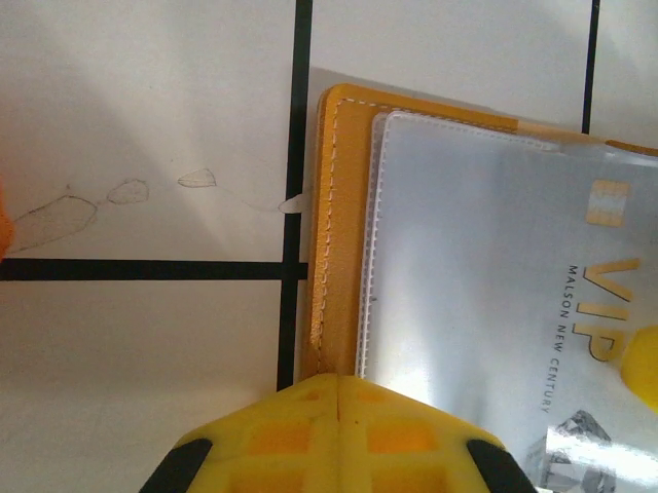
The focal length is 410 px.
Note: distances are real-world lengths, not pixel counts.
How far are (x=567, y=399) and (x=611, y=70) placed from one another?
108mm

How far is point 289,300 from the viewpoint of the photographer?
0.092 metres

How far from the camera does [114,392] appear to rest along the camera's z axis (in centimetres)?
7.8

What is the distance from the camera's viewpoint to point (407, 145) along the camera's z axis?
0.093m

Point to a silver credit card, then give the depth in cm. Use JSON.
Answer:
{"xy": [591, 308], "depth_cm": 12.2}

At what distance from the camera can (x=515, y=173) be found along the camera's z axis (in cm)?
10.6

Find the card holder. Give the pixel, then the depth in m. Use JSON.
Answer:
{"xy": [344, 205], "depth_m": 0.090}

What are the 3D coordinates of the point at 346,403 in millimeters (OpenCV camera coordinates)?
(4, 29, 76)

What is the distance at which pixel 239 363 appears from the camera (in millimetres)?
88

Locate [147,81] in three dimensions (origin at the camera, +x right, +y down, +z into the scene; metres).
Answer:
(-0.034, -0.032, 0.077)

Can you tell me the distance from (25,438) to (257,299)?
0.048 m

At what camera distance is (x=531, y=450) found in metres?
0.111

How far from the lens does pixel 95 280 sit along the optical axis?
75mm

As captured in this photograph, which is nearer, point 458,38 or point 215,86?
point 215,86

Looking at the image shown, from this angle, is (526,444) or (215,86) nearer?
(215,86)

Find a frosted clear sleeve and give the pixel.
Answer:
(463,257)

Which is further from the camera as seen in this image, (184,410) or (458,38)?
(458,38)

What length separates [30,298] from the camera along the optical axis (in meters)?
0.071

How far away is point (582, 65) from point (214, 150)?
0.395 ft

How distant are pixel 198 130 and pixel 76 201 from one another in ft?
0.086
